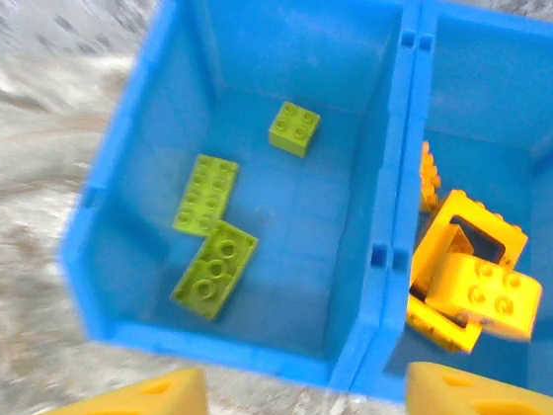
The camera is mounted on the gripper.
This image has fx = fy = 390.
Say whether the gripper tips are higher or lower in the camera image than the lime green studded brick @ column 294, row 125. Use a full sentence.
In the camera image, the gripper tips appear lower than the lime green studded brick @ column 294, row 125.

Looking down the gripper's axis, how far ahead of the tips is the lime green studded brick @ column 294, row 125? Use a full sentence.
The axial distance from the jaws to the lime green studded brick @ column 294, row 125 is 0.247 meters.

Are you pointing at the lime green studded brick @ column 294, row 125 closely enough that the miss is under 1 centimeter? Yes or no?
No.

